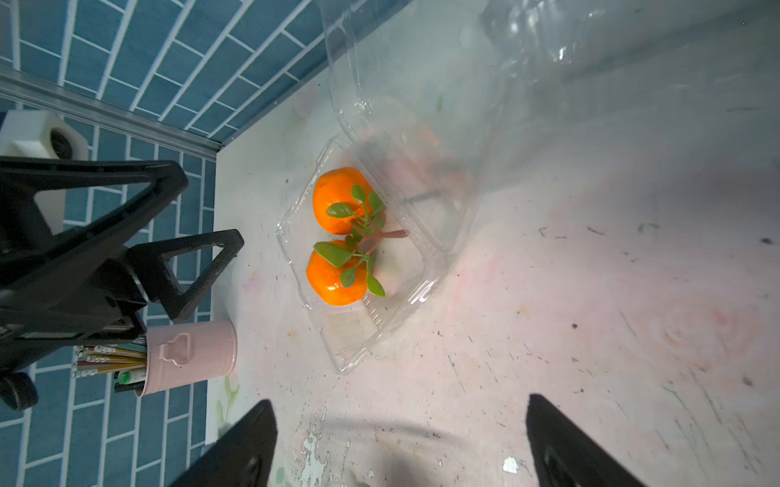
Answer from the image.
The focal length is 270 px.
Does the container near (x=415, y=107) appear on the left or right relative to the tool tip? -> right
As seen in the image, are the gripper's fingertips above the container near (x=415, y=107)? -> no
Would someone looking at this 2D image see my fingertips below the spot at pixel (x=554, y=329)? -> yes
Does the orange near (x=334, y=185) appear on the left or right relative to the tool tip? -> left
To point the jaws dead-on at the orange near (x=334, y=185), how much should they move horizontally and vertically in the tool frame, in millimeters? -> 56 millimeters left; 27 millimeters up
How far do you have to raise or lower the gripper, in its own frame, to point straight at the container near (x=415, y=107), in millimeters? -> 86 millimeters up
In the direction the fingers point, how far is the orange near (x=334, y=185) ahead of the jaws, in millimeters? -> around 186 millimeters
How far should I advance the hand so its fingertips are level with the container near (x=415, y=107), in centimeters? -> around 25.1 centimeters
